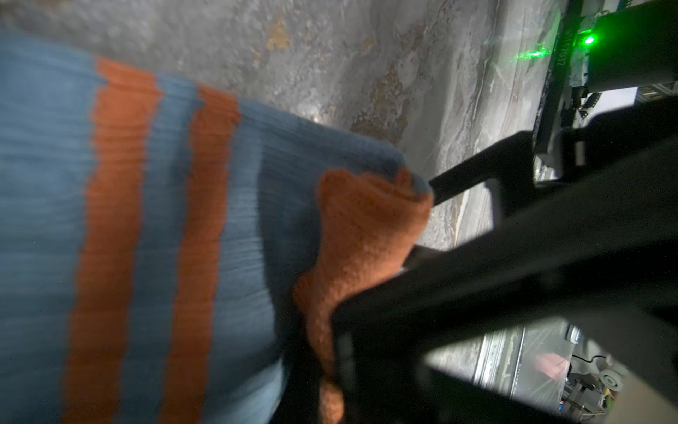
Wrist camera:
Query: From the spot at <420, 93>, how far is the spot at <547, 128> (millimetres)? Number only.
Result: 179
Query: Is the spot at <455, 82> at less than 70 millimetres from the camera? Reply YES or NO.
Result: NO
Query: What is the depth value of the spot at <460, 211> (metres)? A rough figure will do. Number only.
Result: 0.16
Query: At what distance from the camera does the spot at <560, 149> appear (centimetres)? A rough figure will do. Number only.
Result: 10
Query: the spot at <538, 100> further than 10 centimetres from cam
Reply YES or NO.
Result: YES
